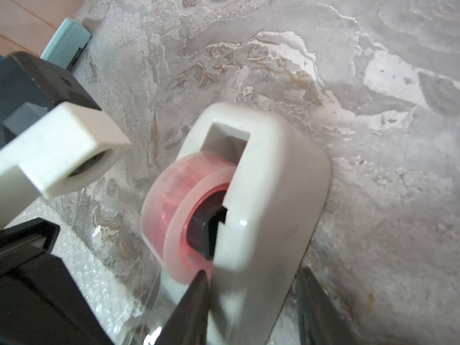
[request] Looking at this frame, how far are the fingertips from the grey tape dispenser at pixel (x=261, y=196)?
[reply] Looks like 3.8 centimeters.
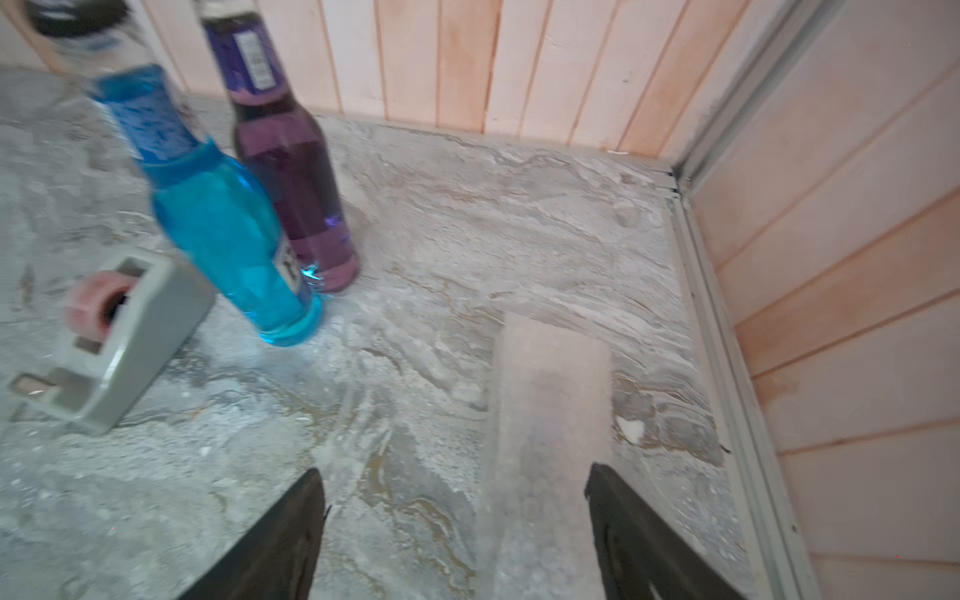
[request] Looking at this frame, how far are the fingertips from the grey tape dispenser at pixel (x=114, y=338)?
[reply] Looks like 27.9 centimeters.
